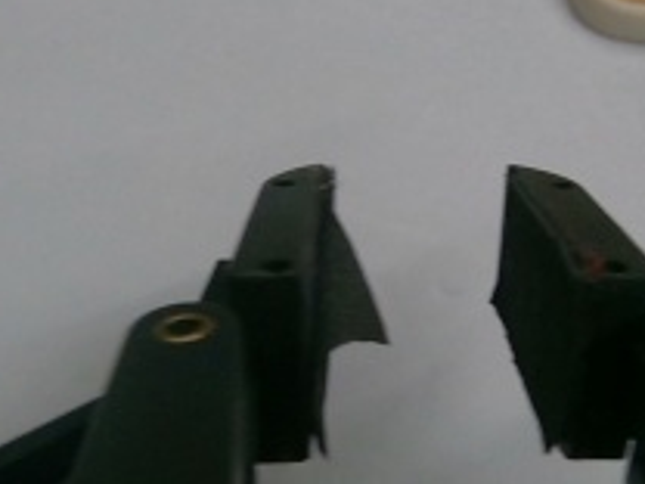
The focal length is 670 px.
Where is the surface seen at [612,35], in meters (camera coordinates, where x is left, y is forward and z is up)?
(-0.092, 0.207, 0.065)

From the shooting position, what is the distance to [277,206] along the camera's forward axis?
0.318 feet

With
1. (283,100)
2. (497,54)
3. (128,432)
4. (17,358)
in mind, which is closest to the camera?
(128,432)

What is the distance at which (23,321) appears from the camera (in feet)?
0.426

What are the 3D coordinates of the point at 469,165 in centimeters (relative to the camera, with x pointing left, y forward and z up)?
(-3.7, 16.7, 1.9)

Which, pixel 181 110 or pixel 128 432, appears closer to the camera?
pixel 128 432

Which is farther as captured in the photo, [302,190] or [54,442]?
[302,190]

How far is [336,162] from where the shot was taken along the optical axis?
162 millimetres

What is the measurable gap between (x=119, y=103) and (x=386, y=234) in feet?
0.231

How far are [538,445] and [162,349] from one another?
0.278 feet

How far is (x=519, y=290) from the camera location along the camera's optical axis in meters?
0.097

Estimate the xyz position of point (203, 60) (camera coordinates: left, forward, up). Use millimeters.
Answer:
(30, 176, 46)

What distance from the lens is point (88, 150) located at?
15.5 centimetres

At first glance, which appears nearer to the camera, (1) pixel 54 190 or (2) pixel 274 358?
(2) pixel 274 358

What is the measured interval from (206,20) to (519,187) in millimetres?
118

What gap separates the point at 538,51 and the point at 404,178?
0.071m

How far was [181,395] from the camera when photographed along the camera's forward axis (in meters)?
0.066

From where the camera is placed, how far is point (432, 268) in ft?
0.484

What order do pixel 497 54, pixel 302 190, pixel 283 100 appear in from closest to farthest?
1. pixel 302 190
2. pixel 283 100
3. pixel 497 54

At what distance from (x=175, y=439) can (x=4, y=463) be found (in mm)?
20

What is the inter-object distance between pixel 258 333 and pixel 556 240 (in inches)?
1.54

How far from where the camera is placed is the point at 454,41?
19.4 centimetres

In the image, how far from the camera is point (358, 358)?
133 millimetres
